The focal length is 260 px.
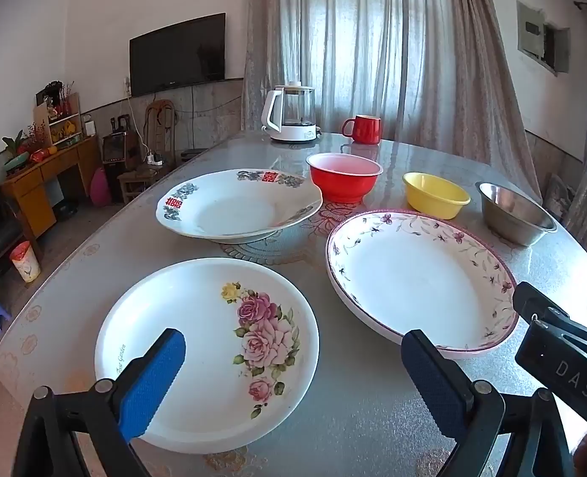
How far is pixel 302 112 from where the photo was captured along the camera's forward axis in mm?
667

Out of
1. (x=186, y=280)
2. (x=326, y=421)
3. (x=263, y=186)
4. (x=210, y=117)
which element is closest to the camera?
(x=326, y=421)

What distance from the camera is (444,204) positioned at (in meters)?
0.322

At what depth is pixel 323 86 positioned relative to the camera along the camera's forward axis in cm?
164.6

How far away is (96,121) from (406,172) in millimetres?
2993

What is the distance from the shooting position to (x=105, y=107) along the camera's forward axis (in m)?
1.900

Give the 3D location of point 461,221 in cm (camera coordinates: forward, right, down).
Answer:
(35.5, 27.0, -3.1)

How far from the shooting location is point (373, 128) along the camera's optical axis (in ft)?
2.358

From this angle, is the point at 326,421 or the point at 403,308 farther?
the point at 403,308

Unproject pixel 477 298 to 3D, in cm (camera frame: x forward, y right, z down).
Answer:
(20.5, 18.3, 5.7)

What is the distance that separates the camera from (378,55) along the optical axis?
1445 mm

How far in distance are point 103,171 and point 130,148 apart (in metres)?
0.421

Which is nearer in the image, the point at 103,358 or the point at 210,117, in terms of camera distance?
the point at 103,358

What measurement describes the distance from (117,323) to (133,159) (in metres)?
2.499

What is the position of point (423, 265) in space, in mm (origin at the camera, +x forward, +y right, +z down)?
(250, 137, 27)

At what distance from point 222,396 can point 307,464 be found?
66 millimetres

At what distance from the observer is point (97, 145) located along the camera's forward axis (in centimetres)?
203.8

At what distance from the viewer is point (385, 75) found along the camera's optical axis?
4.984 ft

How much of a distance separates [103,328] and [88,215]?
2.688 meters

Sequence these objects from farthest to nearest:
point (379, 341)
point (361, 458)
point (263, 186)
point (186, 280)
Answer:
point (263, 186) > point (186, 280) > point (379, 341) > point (361, 458)

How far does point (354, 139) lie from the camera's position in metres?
0.761

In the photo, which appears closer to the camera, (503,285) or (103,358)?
(103,358)

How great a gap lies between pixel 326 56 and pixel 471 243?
1.806 m
